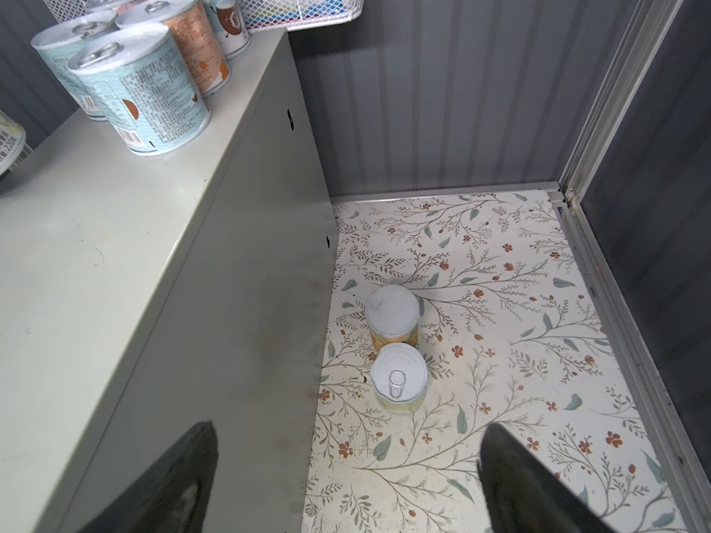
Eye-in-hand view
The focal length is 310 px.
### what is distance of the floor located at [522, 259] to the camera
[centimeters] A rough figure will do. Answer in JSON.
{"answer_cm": 56}

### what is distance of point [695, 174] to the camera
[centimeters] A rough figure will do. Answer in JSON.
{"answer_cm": 39}

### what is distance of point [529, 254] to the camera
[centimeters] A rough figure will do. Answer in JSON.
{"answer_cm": 56}

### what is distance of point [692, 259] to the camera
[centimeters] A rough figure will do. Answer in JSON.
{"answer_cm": 40}

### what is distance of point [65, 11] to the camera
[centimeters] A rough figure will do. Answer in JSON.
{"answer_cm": 38}

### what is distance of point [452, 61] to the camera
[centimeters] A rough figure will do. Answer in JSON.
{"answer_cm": 51}

